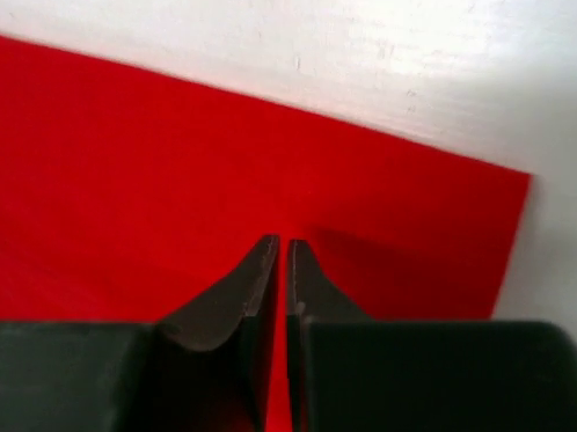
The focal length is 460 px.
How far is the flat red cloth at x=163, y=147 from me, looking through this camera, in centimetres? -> About 19.8 cm from the camera.
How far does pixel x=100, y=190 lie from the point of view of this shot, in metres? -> Its depth is about 0.232 m.
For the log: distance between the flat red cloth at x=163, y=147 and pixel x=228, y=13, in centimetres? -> 6.5 cm or so.
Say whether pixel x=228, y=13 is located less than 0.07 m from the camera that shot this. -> no
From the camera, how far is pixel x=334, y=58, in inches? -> Approximately 5.9 in.
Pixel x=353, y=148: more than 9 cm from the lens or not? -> yes
